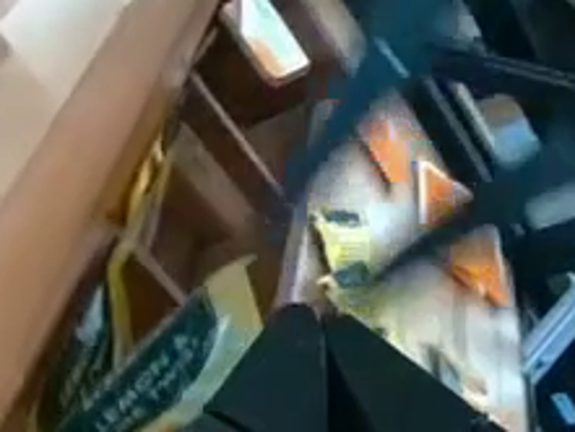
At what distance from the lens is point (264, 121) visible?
34.5cm

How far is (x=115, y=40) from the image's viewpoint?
332mm

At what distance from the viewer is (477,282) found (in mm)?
607

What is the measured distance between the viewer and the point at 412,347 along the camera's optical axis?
472mm

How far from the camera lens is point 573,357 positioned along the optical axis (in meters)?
0.780

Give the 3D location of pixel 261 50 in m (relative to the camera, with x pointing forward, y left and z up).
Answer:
(0.343, 0.011, 0.067)

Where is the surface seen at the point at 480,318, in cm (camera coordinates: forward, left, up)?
(60.2, -13.5, -7.2)

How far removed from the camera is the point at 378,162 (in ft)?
1.728

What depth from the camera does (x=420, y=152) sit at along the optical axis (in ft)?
2.012

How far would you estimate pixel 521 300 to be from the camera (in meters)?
0.718

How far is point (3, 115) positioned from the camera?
0.262 meters

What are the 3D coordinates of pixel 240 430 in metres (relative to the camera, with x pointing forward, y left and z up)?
(0.073, 0.004, -0.019)
